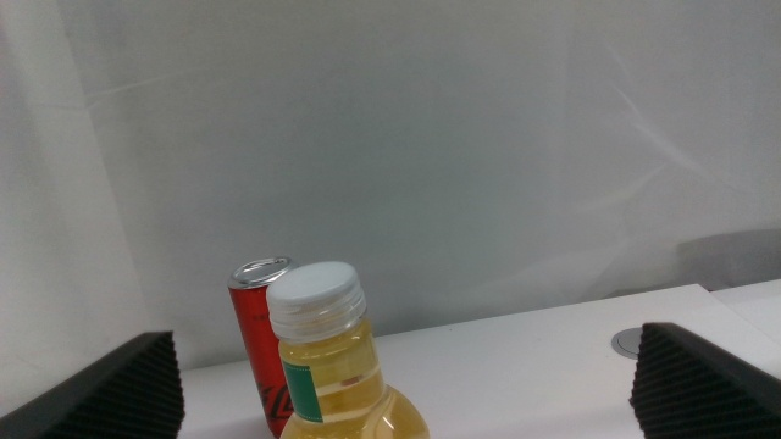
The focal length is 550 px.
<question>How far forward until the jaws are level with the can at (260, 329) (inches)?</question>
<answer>10.8 in</answer>
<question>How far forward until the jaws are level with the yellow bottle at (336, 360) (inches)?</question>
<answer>3.3 in</answer>
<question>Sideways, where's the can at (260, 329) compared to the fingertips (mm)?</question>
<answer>107 mm to the left</answer>
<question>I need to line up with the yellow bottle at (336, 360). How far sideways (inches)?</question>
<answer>1.1 in to the left</answer>
